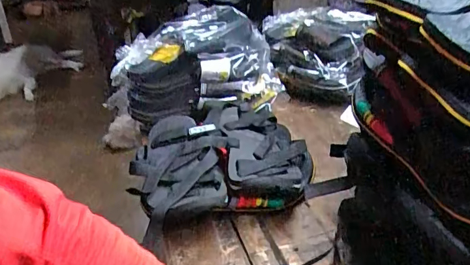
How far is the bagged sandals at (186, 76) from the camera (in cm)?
80.6
